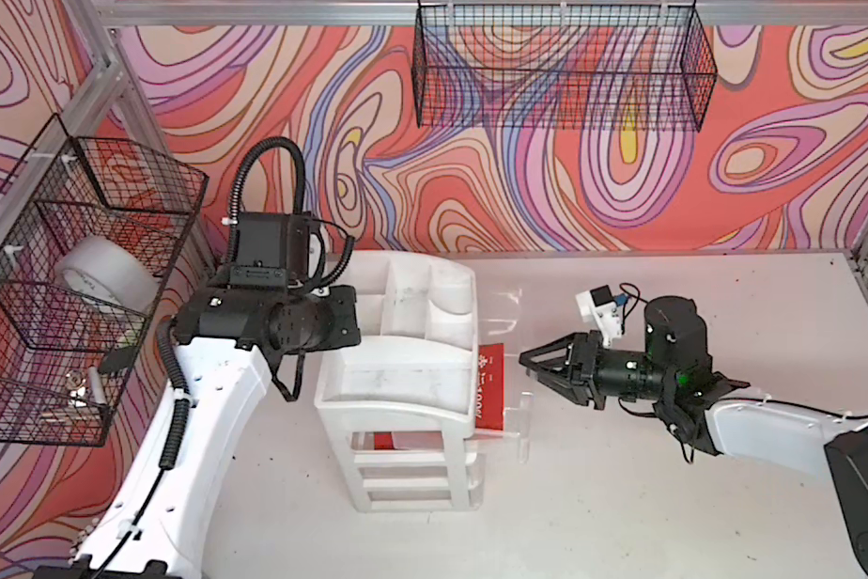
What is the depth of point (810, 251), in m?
1.264
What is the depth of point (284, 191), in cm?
116.4
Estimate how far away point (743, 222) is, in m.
1.226
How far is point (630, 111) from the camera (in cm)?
105.1
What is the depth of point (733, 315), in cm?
115.5
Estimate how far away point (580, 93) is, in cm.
103.0
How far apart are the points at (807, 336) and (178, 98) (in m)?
1.042
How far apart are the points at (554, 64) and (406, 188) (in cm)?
32.4
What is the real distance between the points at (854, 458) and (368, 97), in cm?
83.0
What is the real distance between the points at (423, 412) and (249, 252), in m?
0.248
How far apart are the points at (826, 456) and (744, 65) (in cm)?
67.7
